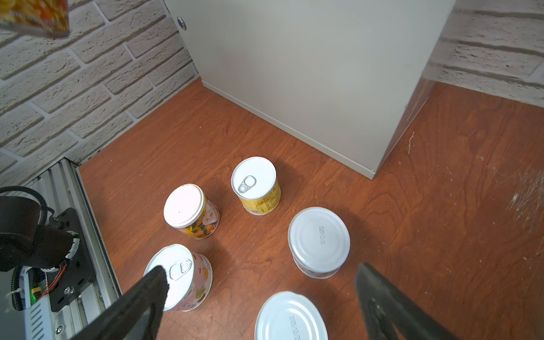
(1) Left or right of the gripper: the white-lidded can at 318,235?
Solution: Right, that's it.
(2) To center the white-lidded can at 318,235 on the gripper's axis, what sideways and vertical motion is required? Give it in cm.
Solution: The alignment correction needed for the white-lidded can at 318,235 in the gripper's frame is 7.6 cm right and 9.6 cm down.
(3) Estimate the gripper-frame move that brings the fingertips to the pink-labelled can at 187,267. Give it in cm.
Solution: Go 9.5 cm left, 14.3 cm down and 11.2 cm forward.
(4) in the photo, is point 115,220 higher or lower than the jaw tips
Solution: In the photo, point 115,220 appears higher than the jaw tips.
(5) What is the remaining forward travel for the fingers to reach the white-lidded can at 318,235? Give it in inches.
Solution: Something like 4.6 in.
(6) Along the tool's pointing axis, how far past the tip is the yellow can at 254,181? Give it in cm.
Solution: About 20.4 cm, forward only.
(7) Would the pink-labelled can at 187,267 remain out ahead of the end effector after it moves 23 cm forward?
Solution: no
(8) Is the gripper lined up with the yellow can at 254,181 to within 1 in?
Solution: no
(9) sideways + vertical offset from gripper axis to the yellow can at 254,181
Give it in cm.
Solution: The alignment correction needed for the yellow can at 254,181 in the gripper's own frame is 0.8 cm left and 7.2 cm down.
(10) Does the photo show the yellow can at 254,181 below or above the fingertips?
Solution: In the photo, the yellow can at 254,181 is above the fingertips.
